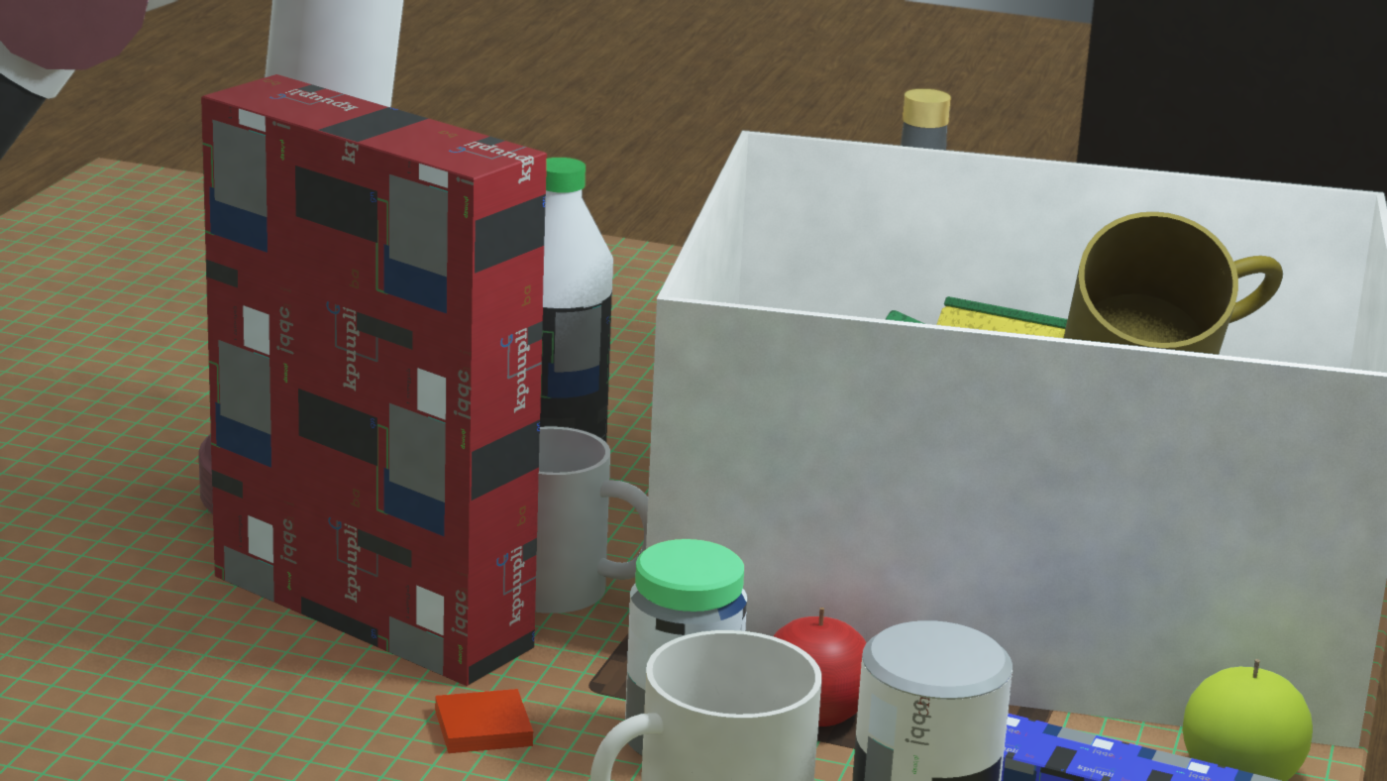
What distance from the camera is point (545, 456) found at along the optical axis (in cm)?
161.1

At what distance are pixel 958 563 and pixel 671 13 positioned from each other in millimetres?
4600

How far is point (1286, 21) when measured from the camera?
4173mm

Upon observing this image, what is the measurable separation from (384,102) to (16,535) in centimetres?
34.8

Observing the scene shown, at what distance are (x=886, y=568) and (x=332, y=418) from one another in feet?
1.041

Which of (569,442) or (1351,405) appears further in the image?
(569,442)

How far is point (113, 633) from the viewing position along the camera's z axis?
153.6cm

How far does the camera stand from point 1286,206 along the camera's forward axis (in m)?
1.675

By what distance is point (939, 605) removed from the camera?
1.491 meters

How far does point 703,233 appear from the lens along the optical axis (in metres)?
1.566

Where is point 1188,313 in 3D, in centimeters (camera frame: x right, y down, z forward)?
(28.4, -4.4, 155.0)

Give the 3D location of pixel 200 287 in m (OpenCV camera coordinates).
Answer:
(-0.369, -0.077, 2.024)

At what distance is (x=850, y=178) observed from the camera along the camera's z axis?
171.6cm

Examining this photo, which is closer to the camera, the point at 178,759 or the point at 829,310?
the point at 178,759

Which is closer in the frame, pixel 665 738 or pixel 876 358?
pixel 665 738

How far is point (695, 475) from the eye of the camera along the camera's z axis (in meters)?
1.485

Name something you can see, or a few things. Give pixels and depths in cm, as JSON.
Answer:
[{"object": "tile", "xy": [483, 721], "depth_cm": 144.8}]

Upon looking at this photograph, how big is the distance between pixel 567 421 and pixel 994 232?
29.7 centimetres
